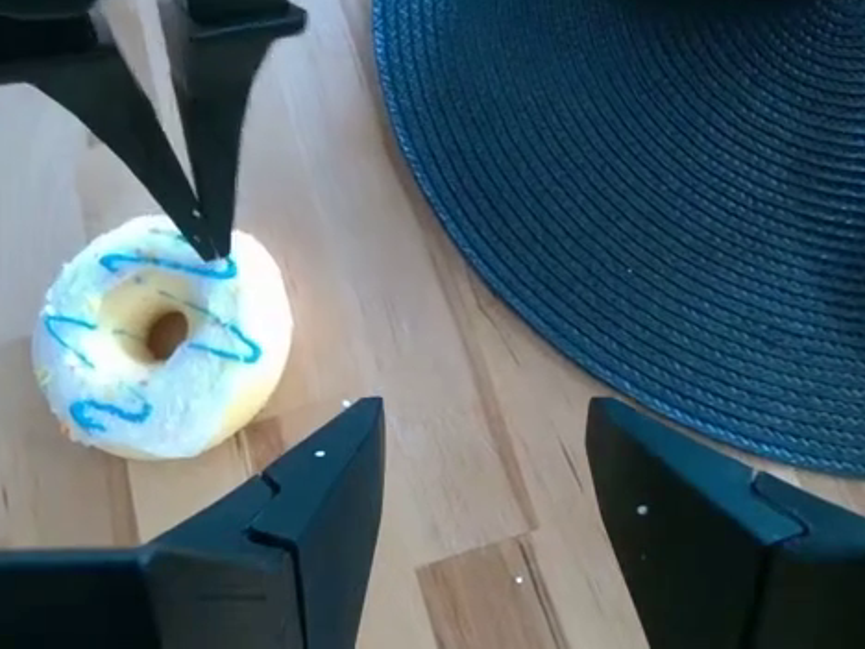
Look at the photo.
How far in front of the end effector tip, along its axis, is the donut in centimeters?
The donut is 9.9 cm ahead.
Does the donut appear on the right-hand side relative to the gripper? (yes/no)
No
